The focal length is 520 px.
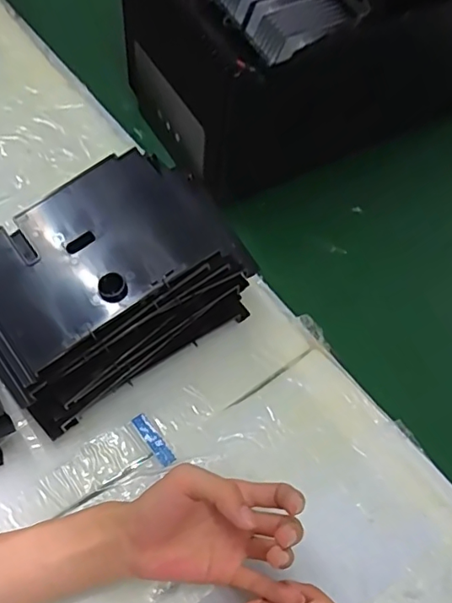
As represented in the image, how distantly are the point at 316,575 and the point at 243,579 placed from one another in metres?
0.071

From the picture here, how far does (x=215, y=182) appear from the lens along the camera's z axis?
21.24 inches

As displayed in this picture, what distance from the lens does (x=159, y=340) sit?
0.425 meters

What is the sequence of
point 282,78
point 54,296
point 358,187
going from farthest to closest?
point 358,187 > point 282,78 > point 54,296

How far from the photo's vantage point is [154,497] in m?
0.319

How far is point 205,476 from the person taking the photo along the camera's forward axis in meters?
0.317

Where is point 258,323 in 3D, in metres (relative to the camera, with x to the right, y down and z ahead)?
(0.027, 0.027, 0.478)

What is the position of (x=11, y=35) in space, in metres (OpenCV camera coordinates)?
(-0.242, -0.273, 0.678)

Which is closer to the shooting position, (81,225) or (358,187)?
(81,225)

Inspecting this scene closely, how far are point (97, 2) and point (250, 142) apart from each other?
0.855 metres

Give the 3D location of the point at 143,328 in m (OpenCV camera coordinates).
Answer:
(-0.063, 0.026, 0.404)

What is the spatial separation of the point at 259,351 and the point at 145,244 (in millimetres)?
132

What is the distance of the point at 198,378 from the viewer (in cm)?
44.2

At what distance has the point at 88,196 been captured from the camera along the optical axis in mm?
437

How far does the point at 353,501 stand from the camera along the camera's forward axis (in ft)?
1.287

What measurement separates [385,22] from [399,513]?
394 millimetres

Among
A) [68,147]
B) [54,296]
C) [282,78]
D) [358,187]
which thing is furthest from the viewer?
[358,187]

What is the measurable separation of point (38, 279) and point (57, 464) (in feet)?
0.467

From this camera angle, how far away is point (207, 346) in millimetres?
457

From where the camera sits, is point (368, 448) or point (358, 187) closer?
point (368, 448)

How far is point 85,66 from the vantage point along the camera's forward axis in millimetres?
1286

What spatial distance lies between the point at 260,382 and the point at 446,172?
410 millimetres

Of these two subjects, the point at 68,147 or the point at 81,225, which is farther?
the point at 68,147
